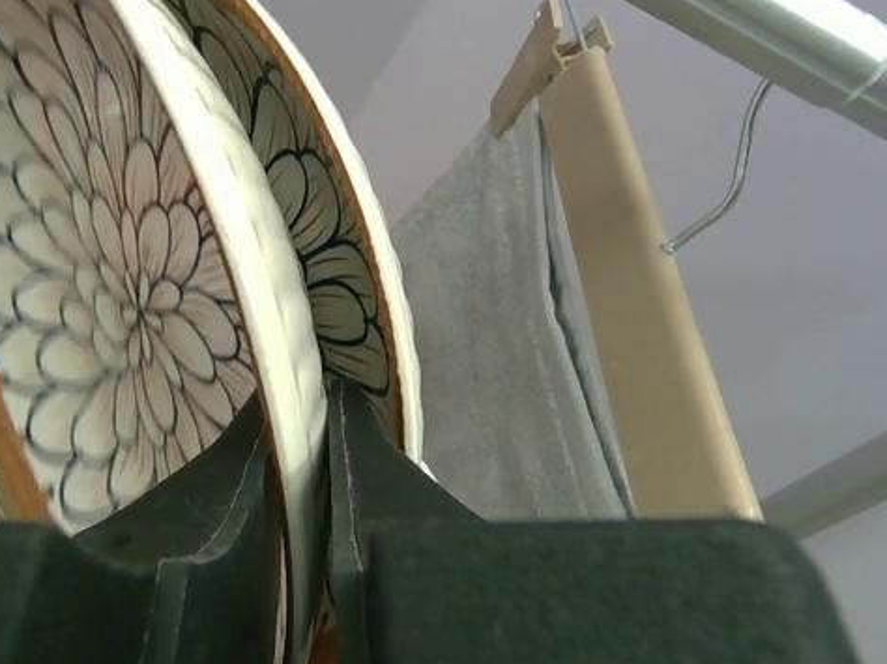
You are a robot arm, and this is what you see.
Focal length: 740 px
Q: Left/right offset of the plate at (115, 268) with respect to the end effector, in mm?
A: 58 mm to the left
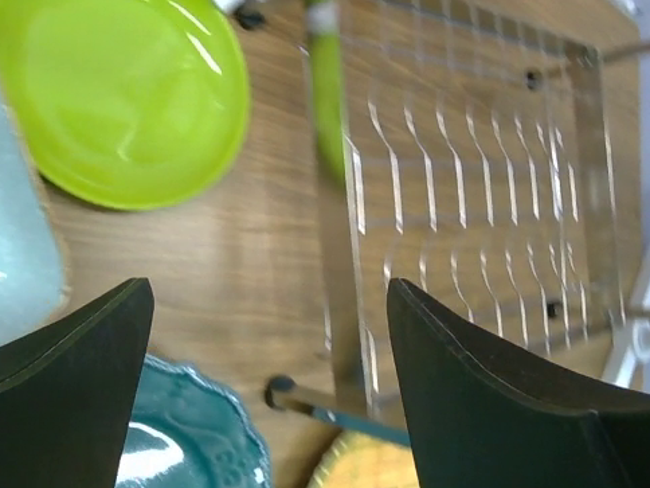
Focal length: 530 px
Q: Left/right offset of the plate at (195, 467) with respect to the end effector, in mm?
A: 49 mm to the left
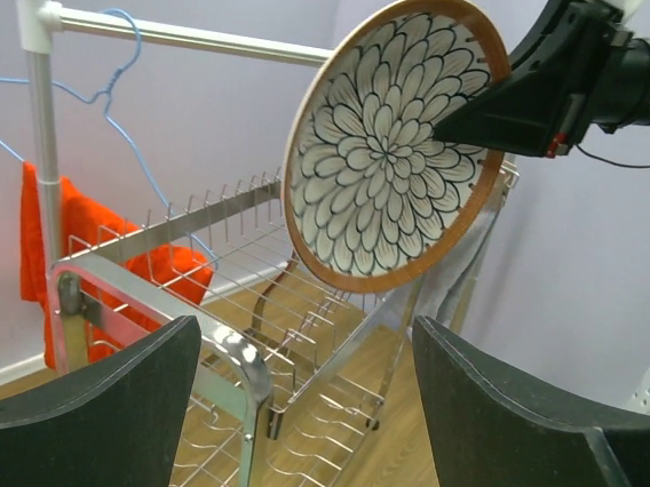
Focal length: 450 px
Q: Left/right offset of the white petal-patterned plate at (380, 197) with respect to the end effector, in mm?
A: 51 mm to the right
